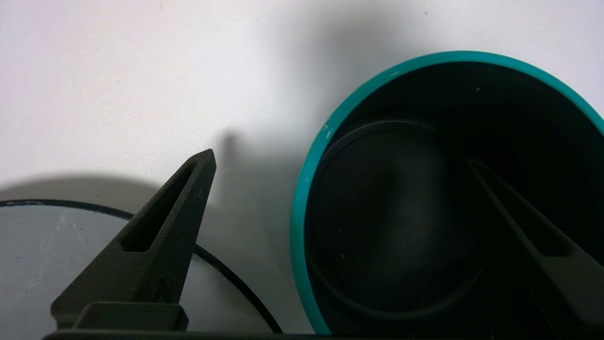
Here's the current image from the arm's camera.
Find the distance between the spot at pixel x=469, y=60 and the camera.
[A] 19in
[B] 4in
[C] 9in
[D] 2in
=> [B]
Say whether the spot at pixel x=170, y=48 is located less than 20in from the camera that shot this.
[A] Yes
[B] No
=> [A]
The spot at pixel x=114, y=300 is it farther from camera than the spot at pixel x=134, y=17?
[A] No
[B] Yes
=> [A]
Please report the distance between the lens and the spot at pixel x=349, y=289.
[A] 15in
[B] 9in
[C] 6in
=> [C]
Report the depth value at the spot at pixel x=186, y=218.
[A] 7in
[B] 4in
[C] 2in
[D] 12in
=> [B]
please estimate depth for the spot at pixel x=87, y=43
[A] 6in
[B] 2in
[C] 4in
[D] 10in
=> [A]
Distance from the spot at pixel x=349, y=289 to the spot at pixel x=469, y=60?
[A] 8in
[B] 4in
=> [B]
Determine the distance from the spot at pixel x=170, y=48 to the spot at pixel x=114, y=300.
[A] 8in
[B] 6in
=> [B]
